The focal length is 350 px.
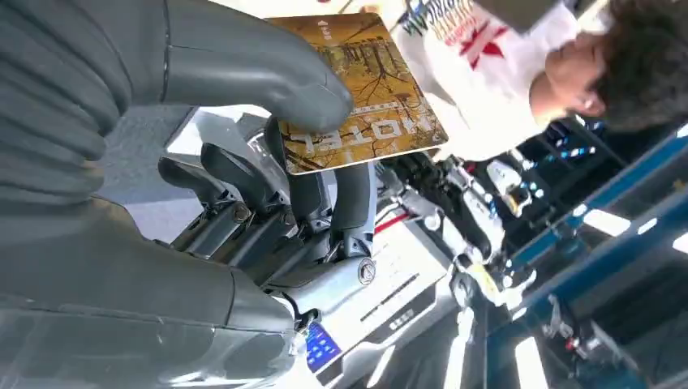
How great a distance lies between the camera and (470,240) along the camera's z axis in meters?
1.893

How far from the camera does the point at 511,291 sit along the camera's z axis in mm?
1974

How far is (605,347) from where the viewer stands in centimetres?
178.5

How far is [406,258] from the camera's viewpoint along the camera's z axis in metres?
6.427

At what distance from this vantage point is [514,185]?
379.2 cm

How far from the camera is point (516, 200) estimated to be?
379.8 cm

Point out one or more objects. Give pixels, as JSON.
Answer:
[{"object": "blue button", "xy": [322, 348]}]

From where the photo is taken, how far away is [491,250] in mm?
1909

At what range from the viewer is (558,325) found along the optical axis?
1898mm
